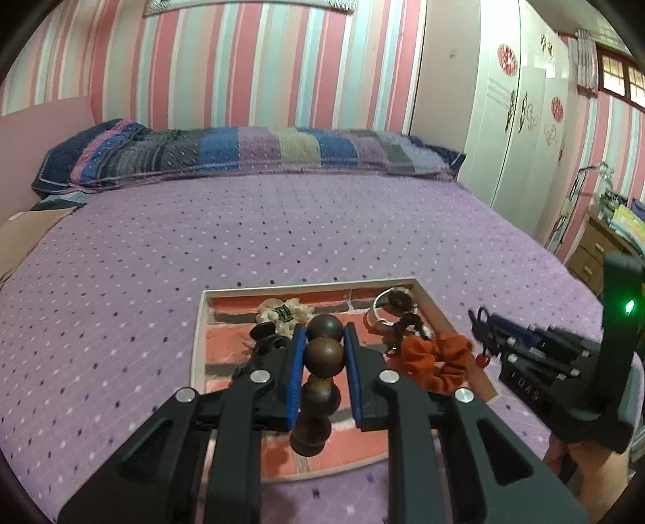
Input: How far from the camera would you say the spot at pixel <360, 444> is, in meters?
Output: It's about 0.199 m away.
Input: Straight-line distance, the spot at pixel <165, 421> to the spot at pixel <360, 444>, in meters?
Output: Around 0.221 m.
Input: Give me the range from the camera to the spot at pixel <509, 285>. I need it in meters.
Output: Roughly 0.453 m.
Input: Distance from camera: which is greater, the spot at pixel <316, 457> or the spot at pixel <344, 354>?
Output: The spot at pixel <316, 457>, by depth.
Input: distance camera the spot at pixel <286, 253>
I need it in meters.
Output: I'd say 0.459 m.
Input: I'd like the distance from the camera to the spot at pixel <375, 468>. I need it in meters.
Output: 0.175 m or so.
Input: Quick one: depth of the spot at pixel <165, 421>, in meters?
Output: About 0.047 m.
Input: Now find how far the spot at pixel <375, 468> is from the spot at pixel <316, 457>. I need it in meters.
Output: Around 0.059 m.
